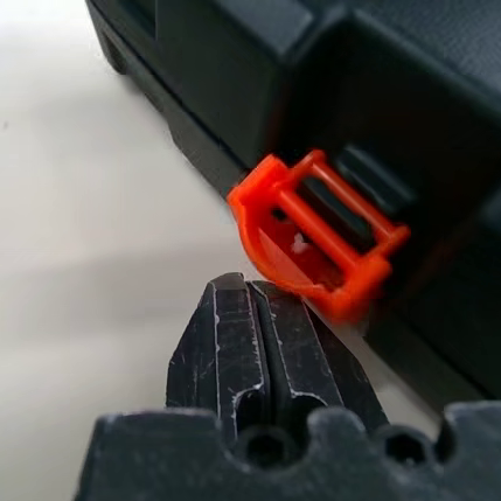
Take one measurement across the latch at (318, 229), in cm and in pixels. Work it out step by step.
Physical size: about 2.0 cm
Edges: (272, 282), (354, 190)
Size in the image = sqrt((354 - 272)^2 + (282 - 190)^2) = 123 px
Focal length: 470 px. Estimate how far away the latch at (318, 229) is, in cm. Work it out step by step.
Distance = focal length * physical size / size in the image = 470 * 2.0 / 123 = 7.6 cm
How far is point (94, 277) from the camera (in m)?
0.117
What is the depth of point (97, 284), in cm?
11.6
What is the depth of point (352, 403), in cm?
6.1
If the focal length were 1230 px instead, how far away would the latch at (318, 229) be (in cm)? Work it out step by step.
Distance = focal length * physical size / size in the image = 1230 * 2.0 / 123 = 20.0 cm
